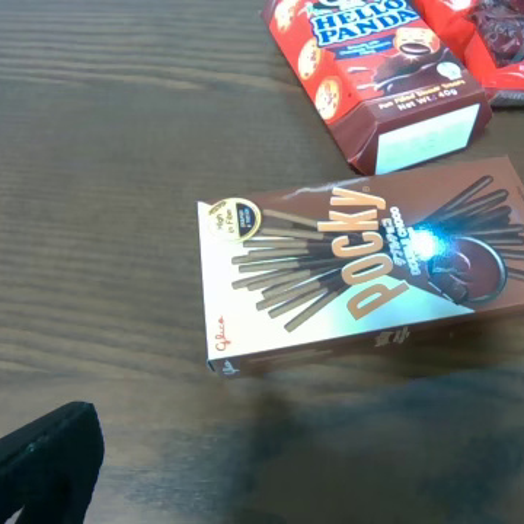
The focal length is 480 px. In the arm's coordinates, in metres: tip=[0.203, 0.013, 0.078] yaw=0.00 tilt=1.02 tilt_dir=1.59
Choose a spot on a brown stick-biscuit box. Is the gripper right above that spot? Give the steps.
Brown stick-biscuit box: at (354, 262)
Going straight down, the gripper lands at: (314, 489)
Error right in the image ≈ 0.016 m
Error up in the image ≈ 0.082 m
Image right, in the arm's axes = (cos(yaw), sin(yaw)) = (cos(0.00), sin(0.00)) = (1.000, 0.000)
Image up, in the arm's axes = (-sin(yaw), cos(yaw)) = (0.000, 1.000)
Move = error right * image right + error up * image up = 0.016 * (1.000, 0.000) + 0.082 * (0.000, 1.000) = (0.016, 0.082) m
New position = tip + move = (0.203, 0.013) + (0.016, 0.082) = (0.219, 0.095) m
Distance to move = sqrt(0.016^2 + 0.082^2) = 0.084 m
Lined up (within 0.02 m)? 0.084 >= 0.02, so no
